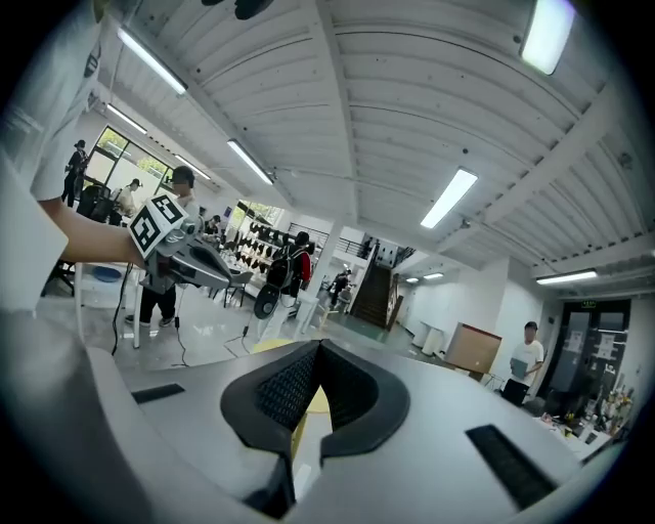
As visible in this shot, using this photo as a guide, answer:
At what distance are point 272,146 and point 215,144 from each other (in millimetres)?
1477

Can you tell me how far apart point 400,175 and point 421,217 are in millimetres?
1072

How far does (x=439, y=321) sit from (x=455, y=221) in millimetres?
3122

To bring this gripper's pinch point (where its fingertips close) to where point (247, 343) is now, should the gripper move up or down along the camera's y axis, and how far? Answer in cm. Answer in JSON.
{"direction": "down", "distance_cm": 104.5}

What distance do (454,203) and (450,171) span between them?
43.6 cm

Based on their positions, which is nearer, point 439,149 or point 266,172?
point 439,149

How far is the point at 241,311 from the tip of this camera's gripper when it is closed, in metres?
3.093

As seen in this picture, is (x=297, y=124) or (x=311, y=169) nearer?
(x=297, y=124)

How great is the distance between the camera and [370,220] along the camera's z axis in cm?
360.3

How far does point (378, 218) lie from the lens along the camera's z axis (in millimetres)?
3350

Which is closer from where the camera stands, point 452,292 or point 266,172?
point 266,172

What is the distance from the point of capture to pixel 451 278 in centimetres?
396.7

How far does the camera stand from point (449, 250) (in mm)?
3041

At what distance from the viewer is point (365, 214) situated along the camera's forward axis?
3411mm

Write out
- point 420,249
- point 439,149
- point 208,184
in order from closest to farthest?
point 439,149, point 420,249, point 208,184

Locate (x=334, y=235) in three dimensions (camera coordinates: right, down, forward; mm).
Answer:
(191, -665, 3791)

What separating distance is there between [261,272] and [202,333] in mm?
2014

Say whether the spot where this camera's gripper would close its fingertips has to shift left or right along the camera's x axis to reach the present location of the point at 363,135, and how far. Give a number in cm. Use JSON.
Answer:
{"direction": "right", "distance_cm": 44.1}

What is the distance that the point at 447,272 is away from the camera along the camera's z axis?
431.0cm

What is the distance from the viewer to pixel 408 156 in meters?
1.488

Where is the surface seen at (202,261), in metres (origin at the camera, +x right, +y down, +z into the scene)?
(-0.217, -0.002, 0.229)

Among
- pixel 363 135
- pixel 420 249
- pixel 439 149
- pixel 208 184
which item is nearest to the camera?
pixel 439 149

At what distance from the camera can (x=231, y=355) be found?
1.472m

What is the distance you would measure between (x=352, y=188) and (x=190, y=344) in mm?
3132

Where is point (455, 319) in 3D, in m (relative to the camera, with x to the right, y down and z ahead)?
(3.249, 1.434, 3.091)

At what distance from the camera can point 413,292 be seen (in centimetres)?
512.8

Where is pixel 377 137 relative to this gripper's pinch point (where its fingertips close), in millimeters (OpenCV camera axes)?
(584, -1478, 1328)
